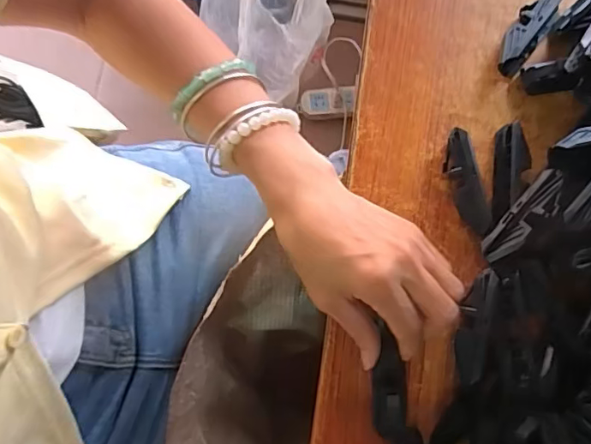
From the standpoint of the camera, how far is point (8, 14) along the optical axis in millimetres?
323

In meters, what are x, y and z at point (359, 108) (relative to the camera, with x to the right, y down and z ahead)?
(0.047, -0.080, 0.356)

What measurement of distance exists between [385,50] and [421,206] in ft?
0.39

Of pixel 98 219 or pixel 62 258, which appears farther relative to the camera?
pixel 98 219

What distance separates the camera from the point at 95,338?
0.37 metres

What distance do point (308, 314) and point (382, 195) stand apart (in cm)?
21.0

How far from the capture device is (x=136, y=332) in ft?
1.38

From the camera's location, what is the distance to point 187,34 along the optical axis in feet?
1.10

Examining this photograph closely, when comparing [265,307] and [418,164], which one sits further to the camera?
[265,307]

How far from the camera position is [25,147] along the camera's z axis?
42.6cm

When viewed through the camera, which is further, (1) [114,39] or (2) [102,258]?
(2) [102,258]

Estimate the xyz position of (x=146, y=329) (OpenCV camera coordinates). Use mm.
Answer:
(-117, 88, 427)

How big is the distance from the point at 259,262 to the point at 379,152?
165 millimetres

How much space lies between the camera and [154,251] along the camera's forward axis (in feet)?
1.45

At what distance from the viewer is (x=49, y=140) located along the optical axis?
1.451 ft

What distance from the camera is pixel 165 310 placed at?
17.22 inches

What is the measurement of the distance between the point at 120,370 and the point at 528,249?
0.31m

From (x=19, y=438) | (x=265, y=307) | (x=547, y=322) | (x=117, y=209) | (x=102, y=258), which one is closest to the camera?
(x=547, y=322)

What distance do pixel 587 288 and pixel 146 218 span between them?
33.6 cm

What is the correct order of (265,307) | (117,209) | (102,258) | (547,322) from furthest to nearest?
(265,307)
(117,209)
(102,258)
(547,322)

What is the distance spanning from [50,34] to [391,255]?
88.1cm

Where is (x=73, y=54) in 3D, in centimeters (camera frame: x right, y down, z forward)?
(-38.0, -29.3, 96.5)

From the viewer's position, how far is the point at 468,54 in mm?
359
